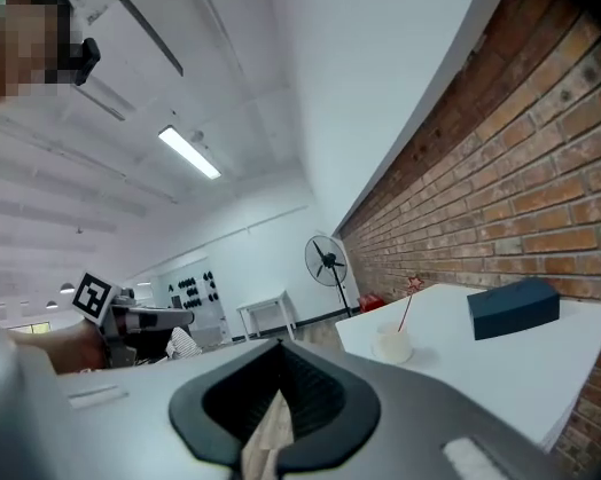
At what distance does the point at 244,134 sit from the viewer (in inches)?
94.41

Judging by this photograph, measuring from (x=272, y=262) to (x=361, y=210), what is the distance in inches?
80.20

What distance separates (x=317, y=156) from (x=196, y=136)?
57.15 inches

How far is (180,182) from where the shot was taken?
295.6 centimetres

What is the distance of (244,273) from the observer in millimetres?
3212

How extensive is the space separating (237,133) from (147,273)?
413.8cm

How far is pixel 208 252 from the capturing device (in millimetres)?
3320

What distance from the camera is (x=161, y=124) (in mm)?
1640

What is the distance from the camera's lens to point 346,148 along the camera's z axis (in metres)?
1.144

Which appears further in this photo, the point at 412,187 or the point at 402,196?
the point at 402,196

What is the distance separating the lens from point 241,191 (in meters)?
3.419

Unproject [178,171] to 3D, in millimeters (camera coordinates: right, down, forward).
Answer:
(-2184, -1316, 2641)

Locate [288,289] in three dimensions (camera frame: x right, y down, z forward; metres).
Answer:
(-0.214, 0.912, 3.117)

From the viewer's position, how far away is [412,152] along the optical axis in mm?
739

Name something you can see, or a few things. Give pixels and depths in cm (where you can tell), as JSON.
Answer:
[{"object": "stick", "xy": [407, 307]}, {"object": "cup", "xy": [395, 344], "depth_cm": 37.0}]

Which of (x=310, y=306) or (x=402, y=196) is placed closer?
(x=402, y=196)

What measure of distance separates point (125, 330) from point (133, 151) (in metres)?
3.080
